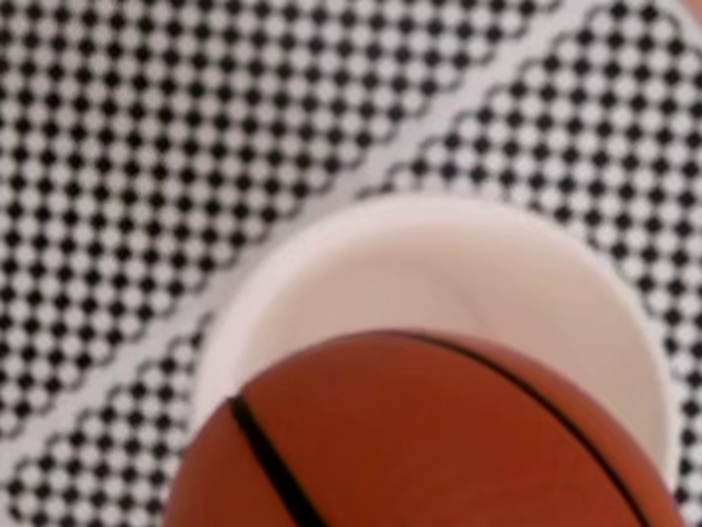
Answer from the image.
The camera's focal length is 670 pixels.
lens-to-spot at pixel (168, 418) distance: 0.21 m
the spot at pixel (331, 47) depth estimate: 0.21 m
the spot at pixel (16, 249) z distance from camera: 0.21 m
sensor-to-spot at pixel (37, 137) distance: 0.20 m
